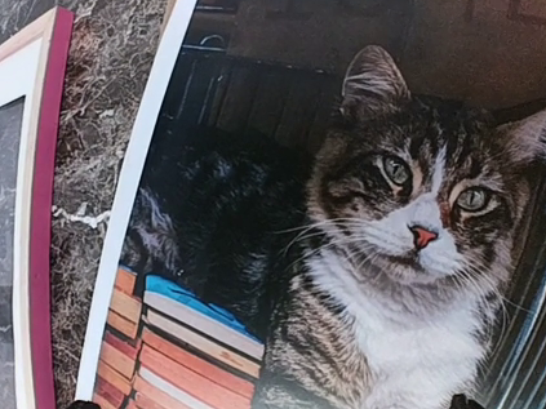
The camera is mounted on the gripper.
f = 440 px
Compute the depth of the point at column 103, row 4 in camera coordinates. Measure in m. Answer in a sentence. The distance between the lens and the point at column 103, row 4 is 0.306 metres.
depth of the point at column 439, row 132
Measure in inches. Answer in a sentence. From the viewpoint of this photo, the point at column 439, row 132 is 6.7 inches away.
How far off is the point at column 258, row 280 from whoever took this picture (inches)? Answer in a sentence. In this image, the depth of the point at column 258, row 280 is roughly 8.1 inches.
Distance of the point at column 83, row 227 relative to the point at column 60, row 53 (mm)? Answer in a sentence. Measured in 3D, the distance from the point at column 60, row 53 to the point at column 83, row 227 is 147 millimetres.
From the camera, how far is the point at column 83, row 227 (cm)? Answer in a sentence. The camera sees the point at column 83, row 227 at a depth of 28.6 centimetres.
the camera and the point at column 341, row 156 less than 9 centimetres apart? No.
